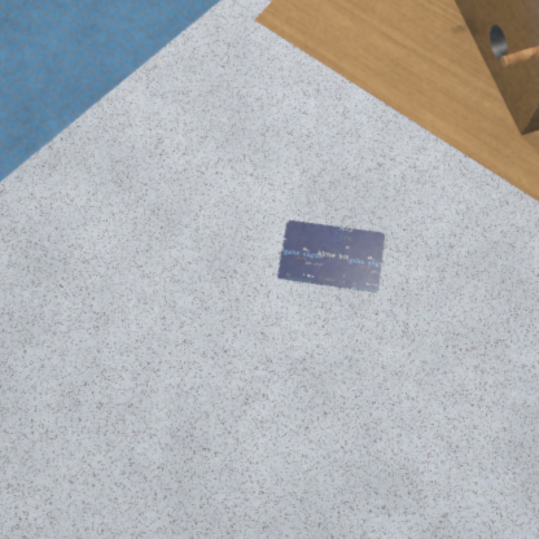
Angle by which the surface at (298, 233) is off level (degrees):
0
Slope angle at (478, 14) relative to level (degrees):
90
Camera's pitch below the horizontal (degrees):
72
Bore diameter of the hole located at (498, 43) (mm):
33
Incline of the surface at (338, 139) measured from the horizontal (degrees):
0
